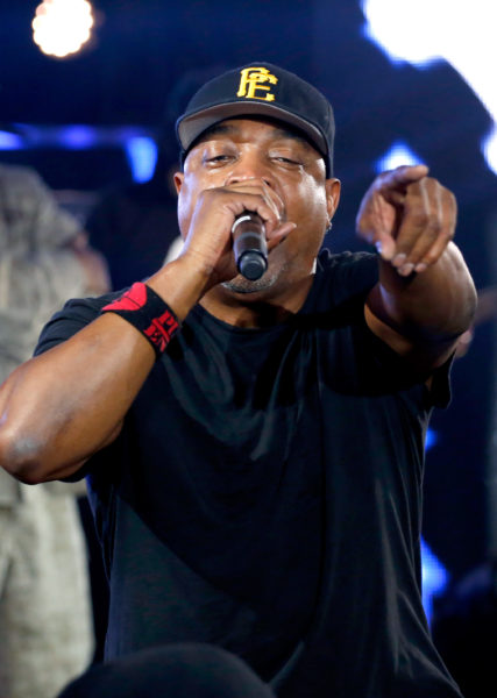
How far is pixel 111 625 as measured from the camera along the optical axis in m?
3.10

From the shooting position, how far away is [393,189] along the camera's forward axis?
8.62 ft

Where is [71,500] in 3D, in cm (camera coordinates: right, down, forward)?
(-68, 59, 687)

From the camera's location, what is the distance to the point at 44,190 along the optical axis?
306 inches

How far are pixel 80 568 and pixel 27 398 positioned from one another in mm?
4045

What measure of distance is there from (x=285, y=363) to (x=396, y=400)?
0.23 m

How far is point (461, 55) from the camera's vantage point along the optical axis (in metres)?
8.06

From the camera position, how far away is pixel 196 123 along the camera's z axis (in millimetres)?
3514

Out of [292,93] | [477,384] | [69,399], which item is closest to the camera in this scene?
[69,399]

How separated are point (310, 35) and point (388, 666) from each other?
571 centimetres

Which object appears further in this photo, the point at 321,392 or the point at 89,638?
the point at 89,638

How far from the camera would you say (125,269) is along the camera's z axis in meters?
7.94

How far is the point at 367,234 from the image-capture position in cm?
265

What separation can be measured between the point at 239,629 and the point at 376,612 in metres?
0.23

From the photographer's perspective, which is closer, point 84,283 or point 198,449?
point 198,449

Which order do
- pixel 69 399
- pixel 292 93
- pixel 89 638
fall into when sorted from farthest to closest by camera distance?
pixel 89 638
pixel 292 93
pixel 69 399

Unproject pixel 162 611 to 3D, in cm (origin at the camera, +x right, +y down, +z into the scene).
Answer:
(-14, 44, 295)

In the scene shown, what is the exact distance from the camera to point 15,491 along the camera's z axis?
6531mm

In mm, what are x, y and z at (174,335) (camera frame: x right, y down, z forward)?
(-128, -23, 3043)

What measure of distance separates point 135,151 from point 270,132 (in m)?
4.93

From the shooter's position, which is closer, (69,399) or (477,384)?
(69,399)

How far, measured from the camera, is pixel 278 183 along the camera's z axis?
133 inches

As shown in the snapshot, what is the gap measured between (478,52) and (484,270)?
97 cm
